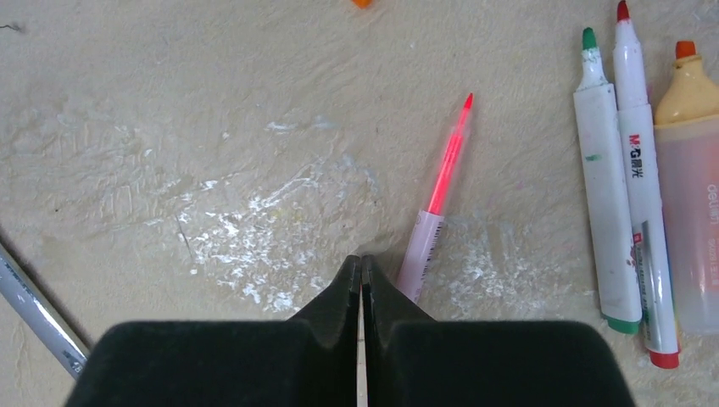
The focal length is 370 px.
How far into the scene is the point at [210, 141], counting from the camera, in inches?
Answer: 5.9
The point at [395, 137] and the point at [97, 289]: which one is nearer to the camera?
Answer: point at [395, 137]
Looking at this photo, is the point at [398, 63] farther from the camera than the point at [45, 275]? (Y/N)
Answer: N
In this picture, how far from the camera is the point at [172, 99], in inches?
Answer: 5.9
